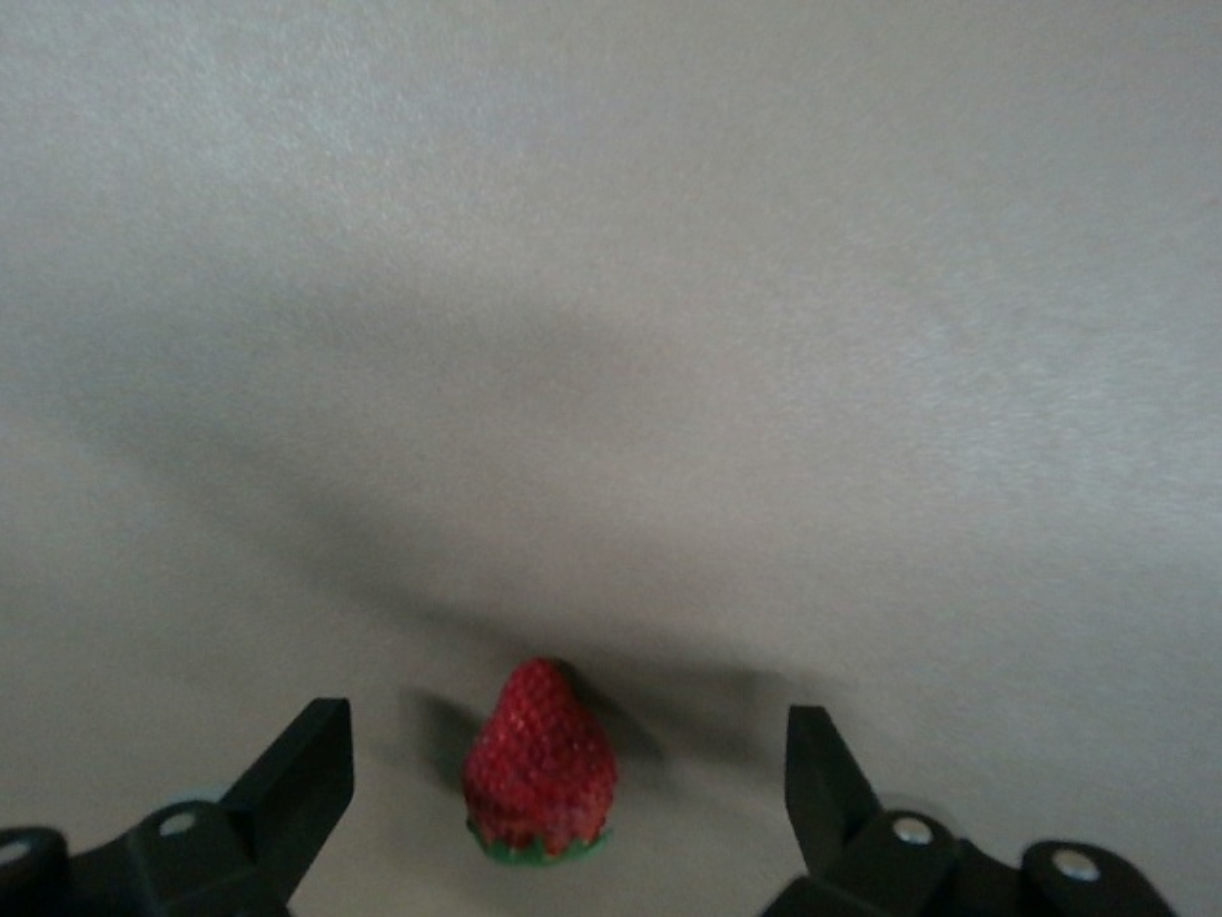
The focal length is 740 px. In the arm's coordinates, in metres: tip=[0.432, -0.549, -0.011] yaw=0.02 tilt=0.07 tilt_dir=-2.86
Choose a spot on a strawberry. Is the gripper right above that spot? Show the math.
Strawberry: pixel (541, 763)
Going straight down, the gripper lands at: (570, 746)
Error right in the image: about -0.003 m
Error up in the image: about 0.007 m (measured in the arm's xy plane; from this camera angle, the point appears below the landing spot)
Image right, in the arm's axes = (cos(yaw), sin(yaw)) = (cos(0.02), sin(0.02)) = (1.000, 0.020)
Image up, in the arm's axes = (-sin(yaw), cos(yaw)) = (-0.020, 1.000)
Move = error right * image right + error up * image up = -0.003 * (1.000, 0.020) + 0.007 * (-0.020, 1.000) = (-0.003, 0.007) m
Target = tip + move = (0.432, -0.549) + (-0.003, 0.007) = (0.429, -0.542) m
Distance to move = sqrt((-0.003)^2 + 0.007^2) = 0.008 m
Lined up (within 0.02 m)? 0.008 < 0.02, so yes
